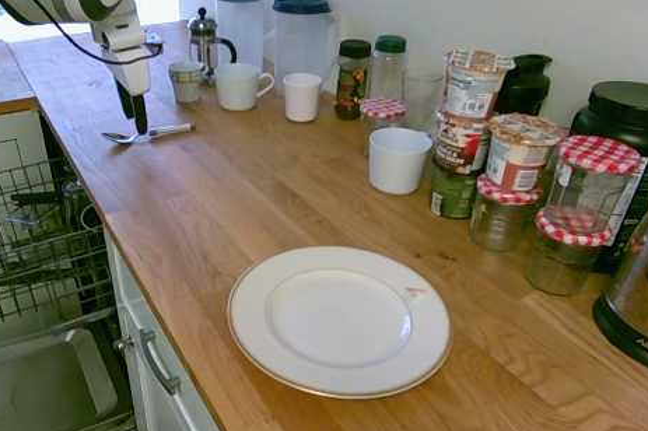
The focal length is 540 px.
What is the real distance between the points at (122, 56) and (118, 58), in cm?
0.7
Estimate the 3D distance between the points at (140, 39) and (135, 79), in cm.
6.5
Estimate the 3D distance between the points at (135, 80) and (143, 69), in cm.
2.4
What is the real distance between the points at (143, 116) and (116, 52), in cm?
13.9
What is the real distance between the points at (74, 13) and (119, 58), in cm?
10.4
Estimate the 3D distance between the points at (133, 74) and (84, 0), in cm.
14.6
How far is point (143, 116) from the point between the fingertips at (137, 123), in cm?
6.3
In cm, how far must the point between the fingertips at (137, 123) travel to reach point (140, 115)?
6.6
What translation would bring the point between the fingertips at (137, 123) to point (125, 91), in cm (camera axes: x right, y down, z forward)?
-2.4, -6.3, -0.3
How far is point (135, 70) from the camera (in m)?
0.907
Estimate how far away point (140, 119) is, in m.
1.004
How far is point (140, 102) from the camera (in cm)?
98.1
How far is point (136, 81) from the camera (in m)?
0.916
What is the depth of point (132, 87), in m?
0.917
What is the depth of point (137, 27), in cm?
90.7
